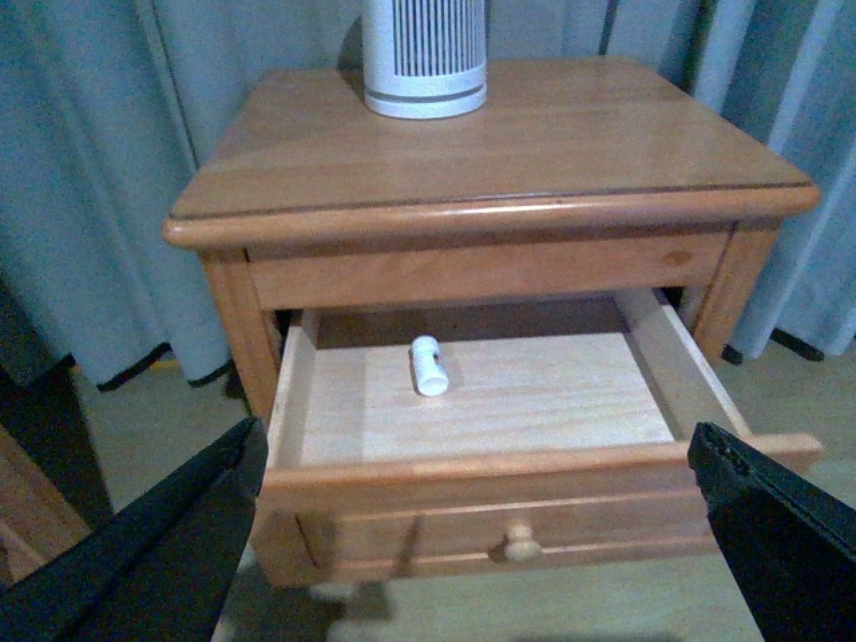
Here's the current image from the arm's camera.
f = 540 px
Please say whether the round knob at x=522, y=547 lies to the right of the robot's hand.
Yes.

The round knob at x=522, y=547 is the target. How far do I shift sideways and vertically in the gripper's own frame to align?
5.7 centimetres right, 24.4 centimetres down.

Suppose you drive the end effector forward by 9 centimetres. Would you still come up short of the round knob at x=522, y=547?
Yes.

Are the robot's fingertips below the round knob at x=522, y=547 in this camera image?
No.

